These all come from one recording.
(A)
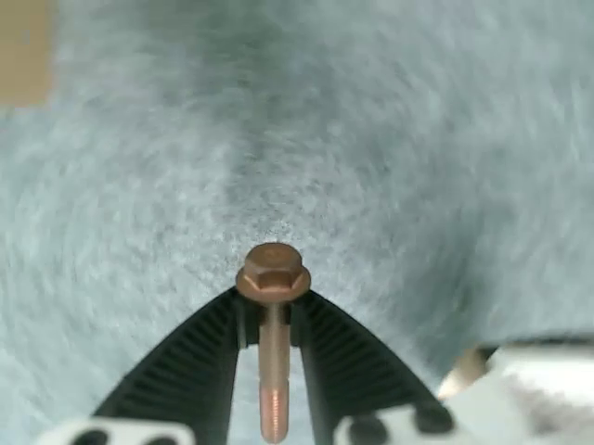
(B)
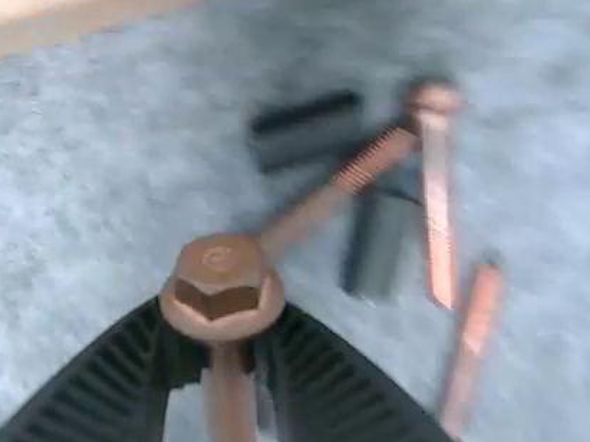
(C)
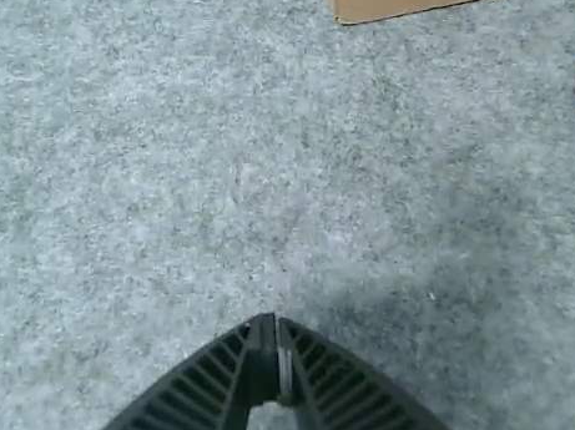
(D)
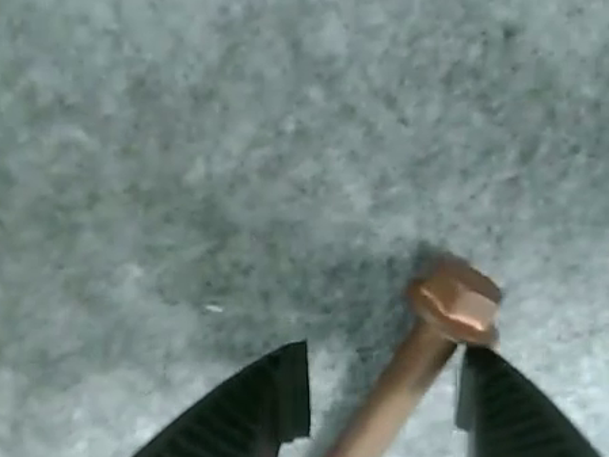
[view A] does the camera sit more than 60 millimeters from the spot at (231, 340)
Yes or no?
Yes
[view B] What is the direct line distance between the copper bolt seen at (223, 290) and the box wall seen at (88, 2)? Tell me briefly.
Estimated: 65 millimeters.
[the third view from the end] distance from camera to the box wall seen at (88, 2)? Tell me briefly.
Roughly 128 millimeters from the viewpoint.
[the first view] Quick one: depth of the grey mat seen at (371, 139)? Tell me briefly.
About 207 millimeters.
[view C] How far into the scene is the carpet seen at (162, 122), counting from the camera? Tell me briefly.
207 millimeters or so.
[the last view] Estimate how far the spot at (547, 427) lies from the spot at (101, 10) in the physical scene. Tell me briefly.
About 97 millimeters, straight-line.
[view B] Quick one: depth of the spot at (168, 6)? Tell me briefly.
About 179 millimeters.
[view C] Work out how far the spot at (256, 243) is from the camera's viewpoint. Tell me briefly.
The spot at (256, 243) sits about 184 millimeters away.
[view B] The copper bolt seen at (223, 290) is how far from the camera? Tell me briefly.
Maybe 114 millimeters.
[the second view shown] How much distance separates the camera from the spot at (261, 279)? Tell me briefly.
118 millimeters or so.
